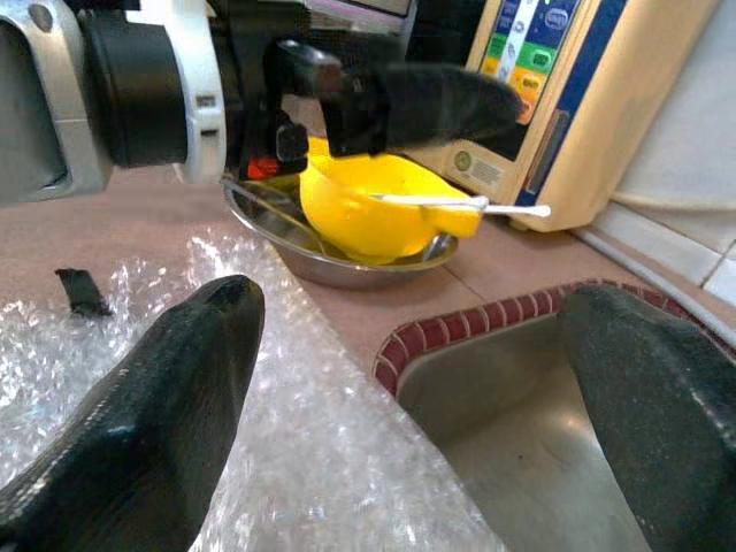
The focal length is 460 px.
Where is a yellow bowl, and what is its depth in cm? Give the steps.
Location: (376, 232)
Opposite edges: (300, 190), (473, 233)
Size in the image = √((473 − 300)² + (233 − 190)²) = 178 px
Actual size ≈ 11.4 cm
Distance from the camera = focal length × actual size / size in the image = 460 × 11.4 / 178 = 29.5 cm
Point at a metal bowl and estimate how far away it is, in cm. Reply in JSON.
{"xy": [269, 209], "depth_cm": 30.4}
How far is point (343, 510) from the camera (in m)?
0.112
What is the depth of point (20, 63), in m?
0.109
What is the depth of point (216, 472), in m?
0.078
